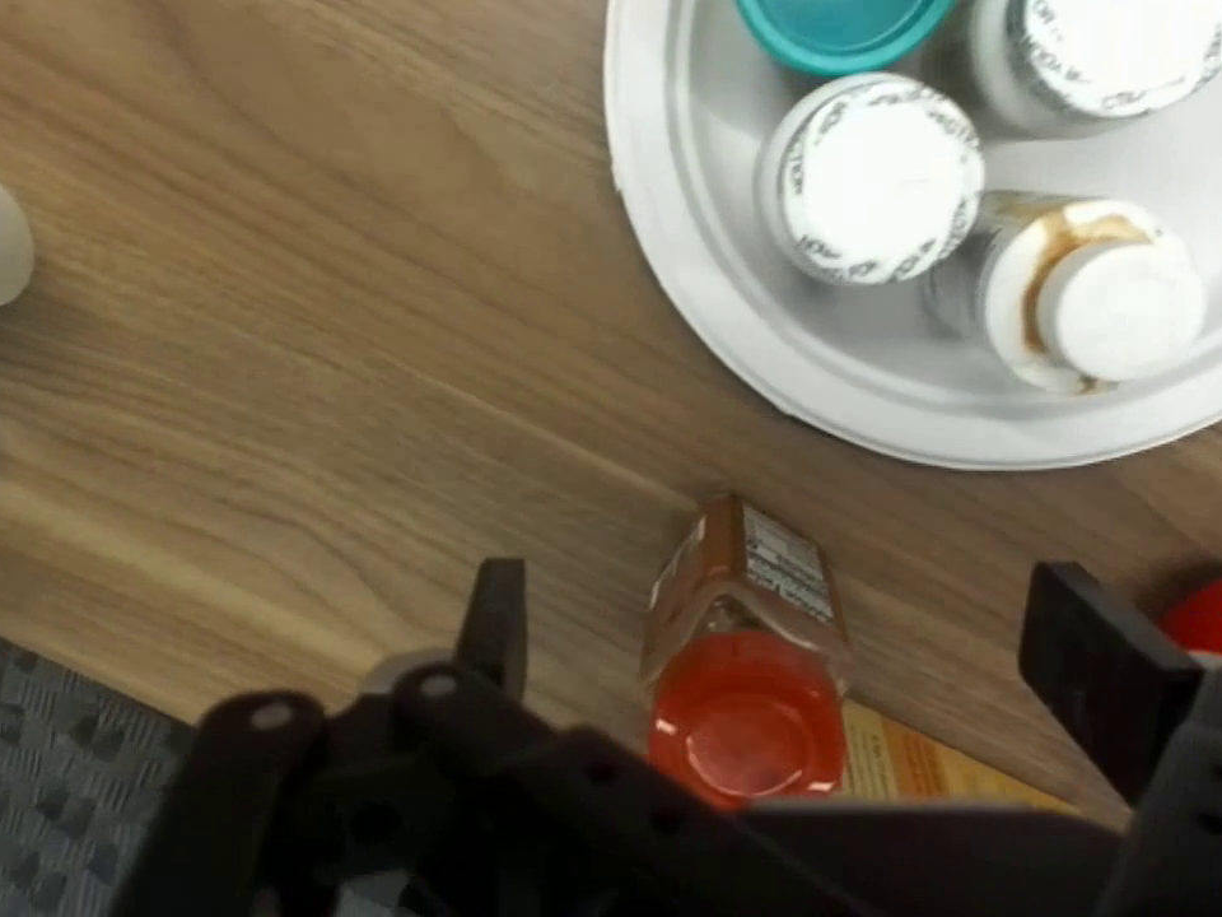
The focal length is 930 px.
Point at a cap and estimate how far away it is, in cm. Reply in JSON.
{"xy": [1122, 297], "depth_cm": 17.5}
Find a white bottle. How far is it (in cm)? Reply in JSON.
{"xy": [1071, 284], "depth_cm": 17.6}
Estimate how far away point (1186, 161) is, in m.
0.248
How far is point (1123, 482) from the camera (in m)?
0.280
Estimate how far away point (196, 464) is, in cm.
31.8
